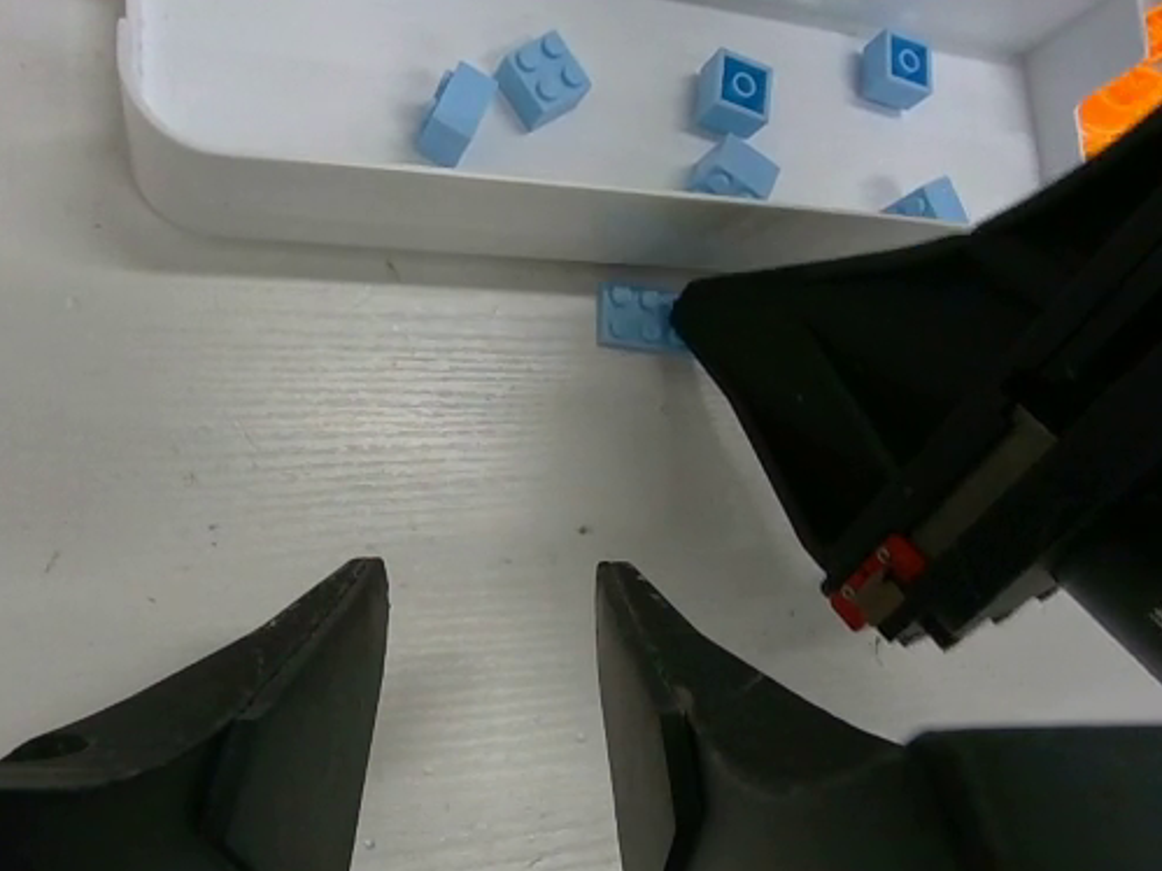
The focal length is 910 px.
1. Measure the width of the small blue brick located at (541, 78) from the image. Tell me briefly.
1.8 cm
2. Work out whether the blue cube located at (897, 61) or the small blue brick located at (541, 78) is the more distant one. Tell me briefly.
The blue cube sits farther back.
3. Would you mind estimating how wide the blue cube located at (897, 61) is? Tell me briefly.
About 2.0 cm across.
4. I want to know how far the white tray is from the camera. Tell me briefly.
Roughly 19.8 cm.
